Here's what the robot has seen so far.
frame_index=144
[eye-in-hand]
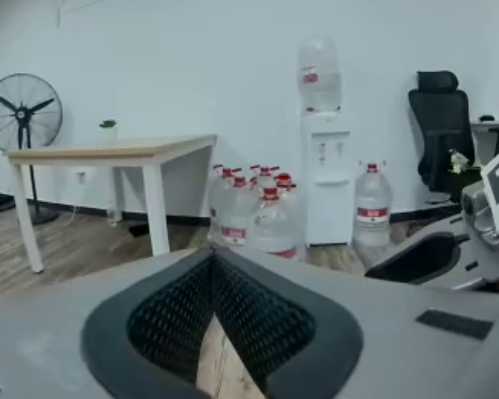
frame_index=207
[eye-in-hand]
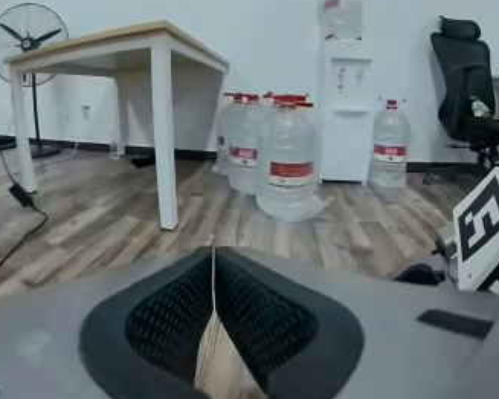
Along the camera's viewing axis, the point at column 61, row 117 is 1.68 m out.
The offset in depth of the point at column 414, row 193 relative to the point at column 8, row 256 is 0.71 m.
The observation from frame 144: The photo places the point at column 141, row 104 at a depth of 1.57 m.
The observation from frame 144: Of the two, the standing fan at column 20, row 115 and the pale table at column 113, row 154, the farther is the standing fan.
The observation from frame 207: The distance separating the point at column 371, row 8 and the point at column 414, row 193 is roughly 1.19 m.
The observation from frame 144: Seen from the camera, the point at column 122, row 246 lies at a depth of 1.49 m.
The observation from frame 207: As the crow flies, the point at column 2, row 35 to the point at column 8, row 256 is 1.95 m.
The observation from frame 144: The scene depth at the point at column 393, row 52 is 1.34 m.
